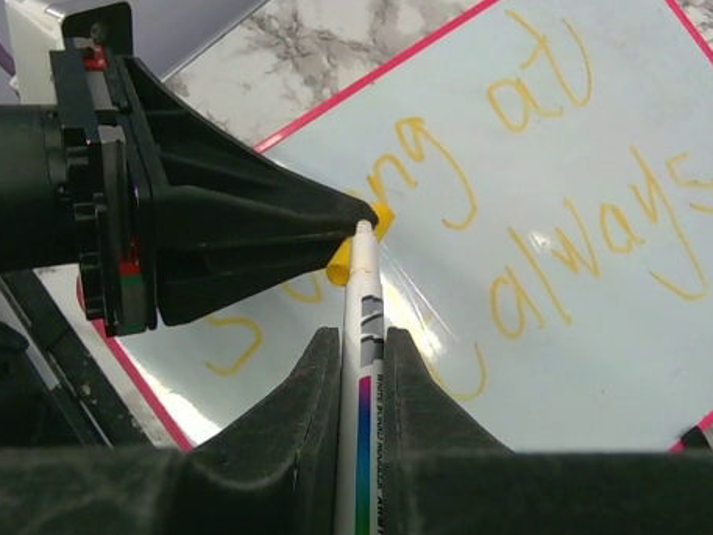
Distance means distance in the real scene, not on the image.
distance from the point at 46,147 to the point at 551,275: 278 mm.
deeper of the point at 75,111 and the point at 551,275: The point at 551,275.
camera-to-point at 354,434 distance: 114 mm.
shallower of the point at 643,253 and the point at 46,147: The point at 46,147.
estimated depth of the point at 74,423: 516 mm.
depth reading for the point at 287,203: 223 mm.
